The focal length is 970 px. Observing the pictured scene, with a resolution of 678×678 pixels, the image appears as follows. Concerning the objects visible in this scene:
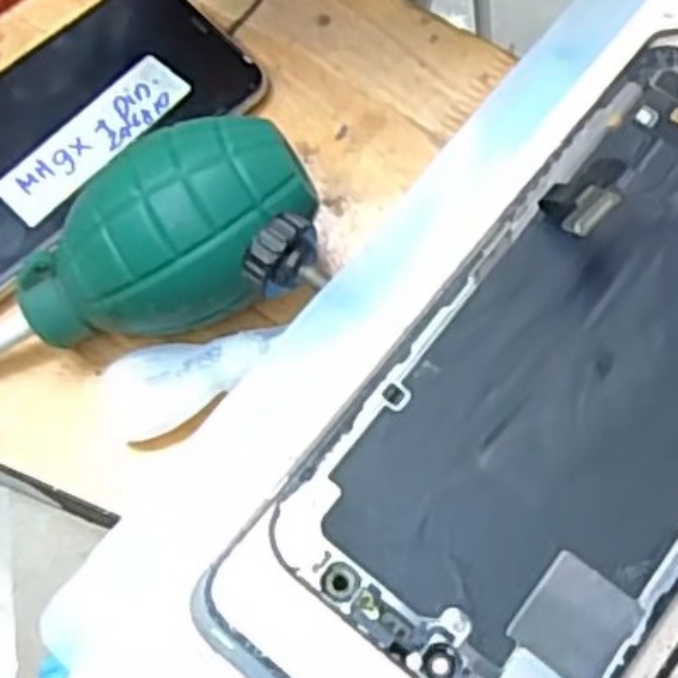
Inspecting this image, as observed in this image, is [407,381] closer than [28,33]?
Yes

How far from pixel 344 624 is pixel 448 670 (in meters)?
0.019

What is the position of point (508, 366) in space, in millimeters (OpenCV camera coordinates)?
(31, 5, 179)

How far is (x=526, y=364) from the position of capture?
0.179 m

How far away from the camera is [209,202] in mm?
284

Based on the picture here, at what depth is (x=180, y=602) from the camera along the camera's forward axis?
171mm

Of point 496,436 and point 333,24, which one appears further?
point 333,24

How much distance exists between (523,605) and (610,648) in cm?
1.5

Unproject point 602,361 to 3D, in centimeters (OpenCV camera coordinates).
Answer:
(4.8, 0.4, 17.9)

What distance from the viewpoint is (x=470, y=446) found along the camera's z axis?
17.4 cm

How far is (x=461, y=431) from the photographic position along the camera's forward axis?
175 millimetres

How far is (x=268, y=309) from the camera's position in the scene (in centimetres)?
33.4

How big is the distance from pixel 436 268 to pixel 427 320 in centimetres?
4.2

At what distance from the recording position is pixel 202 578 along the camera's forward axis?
0.170 meters

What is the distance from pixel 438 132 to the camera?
1.166 feet

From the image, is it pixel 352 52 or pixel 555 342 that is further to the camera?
pixel 352 52

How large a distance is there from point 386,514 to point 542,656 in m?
0.034

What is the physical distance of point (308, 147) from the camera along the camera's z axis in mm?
355

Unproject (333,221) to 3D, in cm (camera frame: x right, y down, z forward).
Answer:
(-0.2, -4.2, 34.5)
